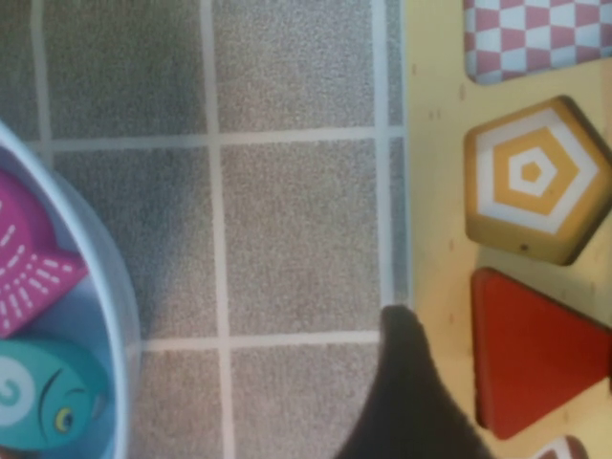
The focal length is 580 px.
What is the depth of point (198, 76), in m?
0.136
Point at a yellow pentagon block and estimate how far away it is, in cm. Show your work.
Location: (538, 169)
Opposite edges: (538, 104), (538, 258)
Size in pixels = 258 - 104 = 154 px
Real size ≈ 3.5 cm
Distance = focal length × real size / size in pixels = 580 × 3.5 / 154 = 13.2 cm
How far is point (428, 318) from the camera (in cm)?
13.6
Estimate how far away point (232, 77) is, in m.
0.136
